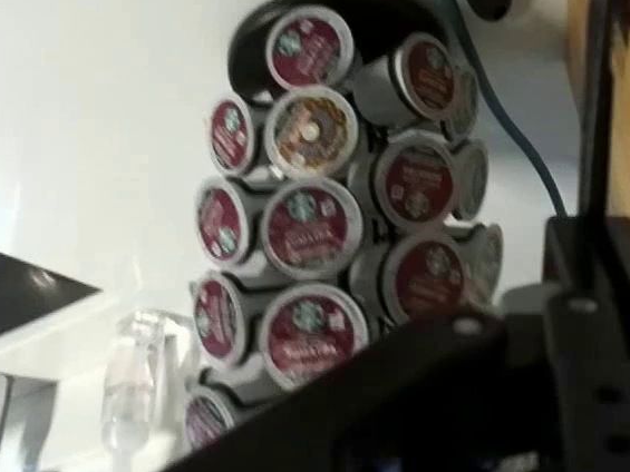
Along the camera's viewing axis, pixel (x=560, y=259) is 145 millimeters out.
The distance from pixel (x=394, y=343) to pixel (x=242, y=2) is 433 millimeters.
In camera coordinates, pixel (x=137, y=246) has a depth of 800 millimeters.
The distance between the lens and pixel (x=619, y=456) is 84 millimeters.
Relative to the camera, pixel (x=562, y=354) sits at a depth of 106 millimeters.
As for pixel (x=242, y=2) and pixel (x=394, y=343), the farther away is pixel (x=242, y=2).
